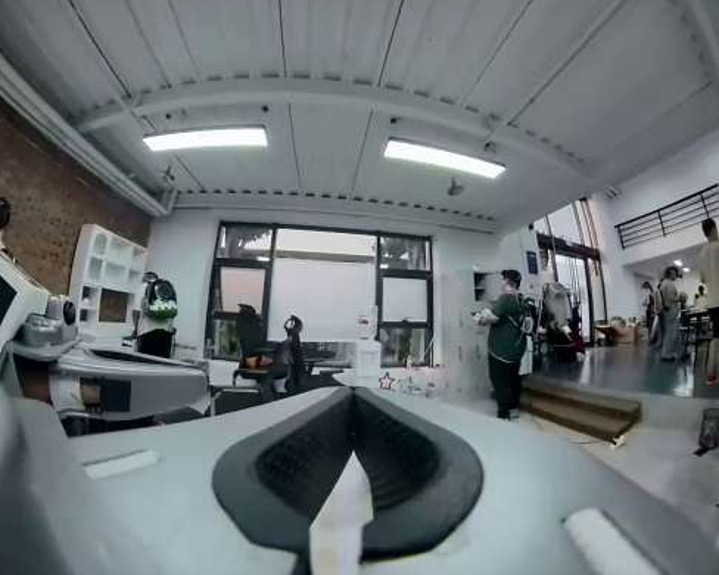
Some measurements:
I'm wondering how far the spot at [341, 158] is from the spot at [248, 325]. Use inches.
About 90 in, straight-line.
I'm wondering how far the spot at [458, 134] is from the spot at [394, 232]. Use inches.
About 78 in, straight-line.
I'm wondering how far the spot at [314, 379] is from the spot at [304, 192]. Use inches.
About 99 in, straight-line.
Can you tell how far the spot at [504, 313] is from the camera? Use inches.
81 in or so.
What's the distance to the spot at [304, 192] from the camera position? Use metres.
Roughly 3.05 m.
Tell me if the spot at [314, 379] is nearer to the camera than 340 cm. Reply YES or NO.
YES
